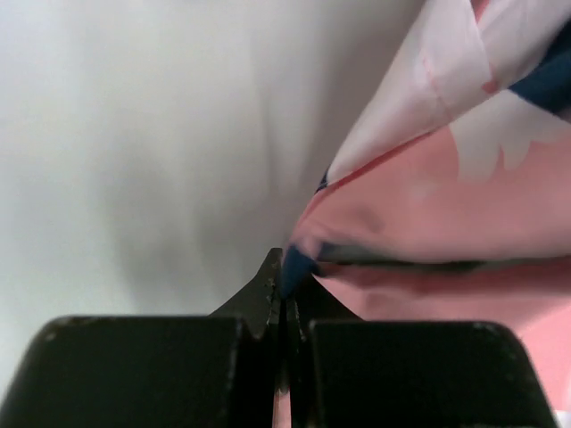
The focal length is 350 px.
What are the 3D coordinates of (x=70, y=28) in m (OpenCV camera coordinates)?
(-0.088, -0.075, 0.140)

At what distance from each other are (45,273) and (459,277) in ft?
0.570

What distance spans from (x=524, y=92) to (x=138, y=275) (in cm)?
18.2

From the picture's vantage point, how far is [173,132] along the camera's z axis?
0.148m

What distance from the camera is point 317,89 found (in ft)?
0.525

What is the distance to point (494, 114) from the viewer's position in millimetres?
149

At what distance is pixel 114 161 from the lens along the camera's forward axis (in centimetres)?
14.4

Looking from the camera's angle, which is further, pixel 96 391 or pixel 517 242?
pixel 517 242

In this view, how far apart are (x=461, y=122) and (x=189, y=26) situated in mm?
125

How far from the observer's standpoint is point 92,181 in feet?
0.467

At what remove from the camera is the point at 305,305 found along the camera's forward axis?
85mm

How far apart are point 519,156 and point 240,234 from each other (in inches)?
4.98

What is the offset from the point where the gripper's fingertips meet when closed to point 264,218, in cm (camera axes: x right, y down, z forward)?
(-0.9, -1.5, 0.7)

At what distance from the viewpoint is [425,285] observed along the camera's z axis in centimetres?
14.7

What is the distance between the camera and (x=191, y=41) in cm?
14.9

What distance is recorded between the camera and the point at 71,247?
0.141 metres

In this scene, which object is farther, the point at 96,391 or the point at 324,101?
the point at 324,101

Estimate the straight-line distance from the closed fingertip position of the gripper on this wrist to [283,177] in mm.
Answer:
34

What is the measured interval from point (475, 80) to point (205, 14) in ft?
0.392

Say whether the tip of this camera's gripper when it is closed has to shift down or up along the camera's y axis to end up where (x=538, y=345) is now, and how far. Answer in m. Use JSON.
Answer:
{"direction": "down", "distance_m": 0.043}

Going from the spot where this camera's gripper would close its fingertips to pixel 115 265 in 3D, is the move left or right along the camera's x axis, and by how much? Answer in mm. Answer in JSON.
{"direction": "left", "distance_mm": 71}

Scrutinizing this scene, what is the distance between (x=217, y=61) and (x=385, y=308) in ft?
0.421

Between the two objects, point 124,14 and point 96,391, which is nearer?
point 96,391

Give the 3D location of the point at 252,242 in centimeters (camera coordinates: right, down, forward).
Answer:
(-1.6, 1.4, 15.5)

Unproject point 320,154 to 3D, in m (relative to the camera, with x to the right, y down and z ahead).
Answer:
(0.015, -0.027, 0.160)
